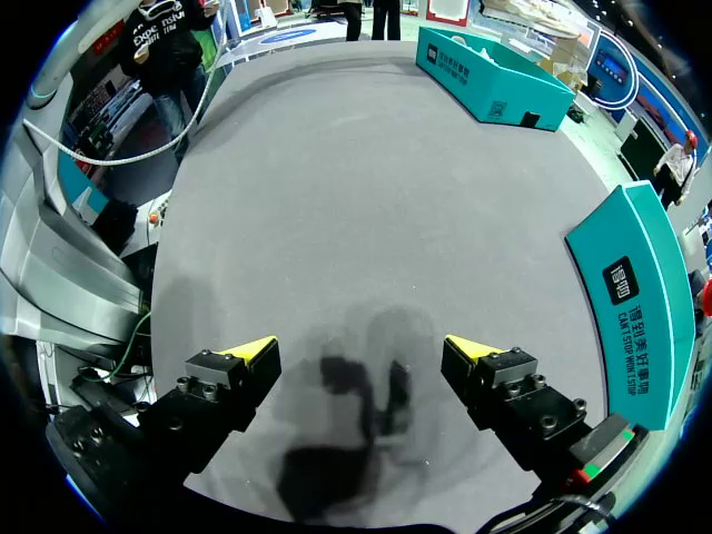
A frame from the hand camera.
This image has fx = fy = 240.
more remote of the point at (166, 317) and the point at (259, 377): The point at (166, 317).
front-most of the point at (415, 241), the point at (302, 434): The point at (302, 434).
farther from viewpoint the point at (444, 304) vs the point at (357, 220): The point at (357, 220).
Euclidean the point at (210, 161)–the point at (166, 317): 11 inches.
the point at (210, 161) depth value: 14 inches.
